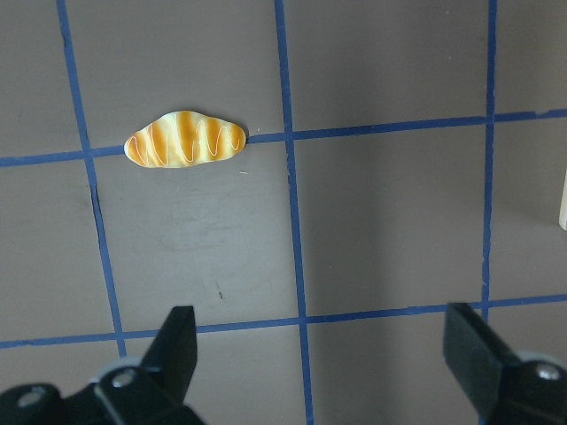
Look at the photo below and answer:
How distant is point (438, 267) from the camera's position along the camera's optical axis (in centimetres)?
52.8

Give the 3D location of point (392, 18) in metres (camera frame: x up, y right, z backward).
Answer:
(0.216, 0.114, -0.463)

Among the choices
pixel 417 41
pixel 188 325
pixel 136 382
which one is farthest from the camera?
pixel 417 41

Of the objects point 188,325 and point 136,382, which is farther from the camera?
point 188,325

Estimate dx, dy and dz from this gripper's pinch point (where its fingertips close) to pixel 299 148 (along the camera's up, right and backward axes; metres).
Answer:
(0.113, -0.002, -0.333)

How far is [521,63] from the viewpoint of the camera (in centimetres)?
47.5

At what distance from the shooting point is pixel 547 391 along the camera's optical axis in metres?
0.092

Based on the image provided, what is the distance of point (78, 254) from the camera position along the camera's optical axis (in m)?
0.516

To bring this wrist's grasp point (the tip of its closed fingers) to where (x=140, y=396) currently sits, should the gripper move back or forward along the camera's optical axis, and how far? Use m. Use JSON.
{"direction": "back", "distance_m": 0.067}

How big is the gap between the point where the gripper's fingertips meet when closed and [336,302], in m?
0.388

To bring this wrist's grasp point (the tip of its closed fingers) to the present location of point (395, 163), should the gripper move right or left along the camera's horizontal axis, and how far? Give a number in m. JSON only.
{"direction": "right", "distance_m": 0.114}

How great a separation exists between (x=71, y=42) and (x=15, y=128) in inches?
4.78

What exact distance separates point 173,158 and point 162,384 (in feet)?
1.279

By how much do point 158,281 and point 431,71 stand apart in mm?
416

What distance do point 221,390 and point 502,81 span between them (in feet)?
1.725

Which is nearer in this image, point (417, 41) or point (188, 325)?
point (188, 325)

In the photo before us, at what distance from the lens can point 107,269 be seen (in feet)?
1.709

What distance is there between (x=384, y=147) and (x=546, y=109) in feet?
0.637

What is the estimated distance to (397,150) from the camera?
49.5cm

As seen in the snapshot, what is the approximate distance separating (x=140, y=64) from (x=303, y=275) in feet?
1.037

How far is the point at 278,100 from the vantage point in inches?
18.88

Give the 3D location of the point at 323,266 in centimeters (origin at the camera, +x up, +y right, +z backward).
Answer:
(-7.1, 4.2, -52.5)

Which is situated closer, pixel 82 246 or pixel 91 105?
pixel 91 105

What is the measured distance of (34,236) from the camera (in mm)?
510

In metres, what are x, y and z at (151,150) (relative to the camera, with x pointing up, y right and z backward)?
(0.069, -0.157, -0.466)

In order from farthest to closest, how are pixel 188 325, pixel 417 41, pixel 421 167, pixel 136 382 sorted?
1. pixel 421 167
2. pixel 417 41
3. pixel 188 325
4. pixel 136 382

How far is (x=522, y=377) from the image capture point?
0.326ft
